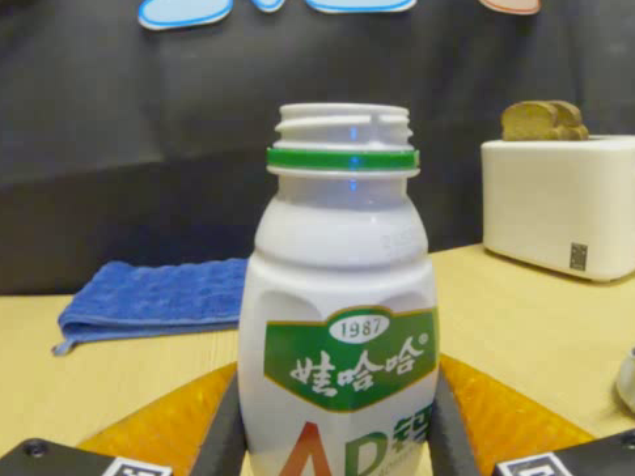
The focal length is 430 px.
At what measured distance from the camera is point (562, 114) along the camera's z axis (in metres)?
0.399

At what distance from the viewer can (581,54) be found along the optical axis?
0.580 metres

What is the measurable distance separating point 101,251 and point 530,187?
541 millimetres

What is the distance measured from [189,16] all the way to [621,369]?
1.922 feet

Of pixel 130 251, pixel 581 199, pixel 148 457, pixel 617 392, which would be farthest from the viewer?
pixel 130 251

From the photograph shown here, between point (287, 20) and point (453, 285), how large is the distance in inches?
16.54

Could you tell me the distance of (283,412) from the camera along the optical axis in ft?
0.342

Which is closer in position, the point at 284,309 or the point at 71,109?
the point at 284,309

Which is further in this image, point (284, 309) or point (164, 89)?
point (164, 89)

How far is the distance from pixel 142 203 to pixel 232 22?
0.281 m

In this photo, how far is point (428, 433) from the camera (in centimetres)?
11.8

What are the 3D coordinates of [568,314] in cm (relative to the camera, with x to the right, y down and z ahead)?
(23.7, 9.2, 34.5)

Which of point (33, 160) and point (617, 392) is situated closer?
point (617, 392)

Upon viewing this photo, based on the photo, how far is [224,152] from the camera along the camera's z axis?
0.493 metres

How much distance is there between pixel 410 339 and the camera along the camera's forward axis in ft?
0.327

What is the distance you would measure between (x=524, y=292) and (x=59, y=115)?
1.944 feet

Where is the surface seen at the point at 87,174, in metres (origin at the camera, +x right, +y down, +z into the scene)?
(-0.288, -0.080, 0.460)

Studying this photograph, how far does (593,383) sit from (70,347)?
0.469 meters

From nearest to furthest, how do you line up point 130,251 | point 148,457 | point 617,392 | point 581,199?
1. point 148,457
2. point 617,392
3. point 581,199
4. point 130,251

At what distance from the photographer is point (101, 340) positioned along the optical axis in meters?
0.388

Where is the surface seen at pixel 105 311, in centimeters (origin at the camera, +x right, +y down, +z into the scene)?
(-22.2, 9.6, 39.9)

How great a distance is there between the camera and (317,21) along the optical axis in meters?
0.464

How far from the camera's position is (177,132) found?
18.54 inches
